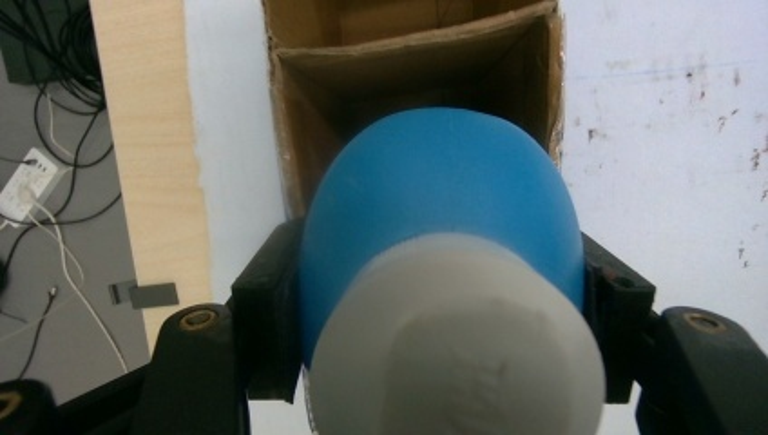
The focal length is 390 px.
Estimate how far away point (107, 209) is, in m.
1.03
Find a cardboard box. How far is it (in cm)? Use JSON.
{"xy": [374, 58], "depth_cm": 14.8}
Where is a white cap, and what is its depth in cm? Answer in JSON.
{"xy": [457, 352], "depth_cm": 5.3}
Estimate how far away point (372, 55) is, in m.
0.14
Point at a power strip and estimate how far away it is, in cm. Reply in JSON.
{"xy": [38, 174], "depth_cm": 103.0}
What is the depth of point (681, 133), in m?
0.28
